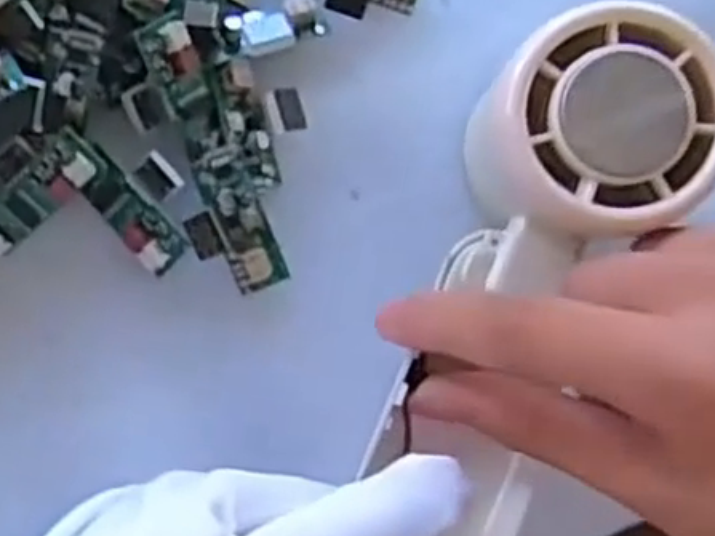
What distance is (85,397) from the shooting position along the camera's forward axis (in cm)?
27.1

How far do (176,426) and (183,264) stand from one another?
0.143 ft

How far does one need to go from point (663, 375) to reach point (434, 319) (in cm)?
5.8

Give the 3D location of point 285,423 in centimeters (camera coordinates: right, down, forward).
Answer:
(-2.0, 4.2, 28.1)

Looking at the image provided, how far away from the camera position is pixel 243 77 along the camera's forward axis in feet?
0.924

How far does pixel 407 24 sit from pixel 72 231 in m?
0.114

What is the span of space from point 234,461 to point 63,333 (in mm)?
58

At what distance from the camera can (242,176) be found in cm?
27.5

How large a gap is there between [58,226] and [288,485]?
0.309ft

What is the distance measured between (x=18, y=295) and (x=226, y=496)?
0.284ft

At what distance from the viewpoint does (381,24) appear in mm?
303

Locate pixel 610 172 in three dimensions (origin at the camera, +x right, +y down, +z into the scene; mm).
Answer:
(58, -23, 255)

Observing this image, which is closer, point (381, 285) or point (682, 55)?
point (682, 55)

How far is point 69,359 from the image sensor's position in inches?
10.65

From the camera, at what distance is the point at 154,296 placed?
0.274 m

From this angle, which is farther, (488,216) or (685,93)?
(488,216)

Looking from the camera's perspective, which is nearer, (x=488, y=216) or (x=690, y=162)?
(x=690, y=162)

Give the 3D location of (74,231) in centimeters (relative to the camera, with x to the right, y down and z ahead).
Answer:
(-7.5, -1.0, 26.9)

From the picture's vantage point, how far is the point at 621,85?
256mm

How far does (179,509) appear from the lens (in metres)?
0.226

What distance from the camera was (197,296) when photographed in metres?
0.277
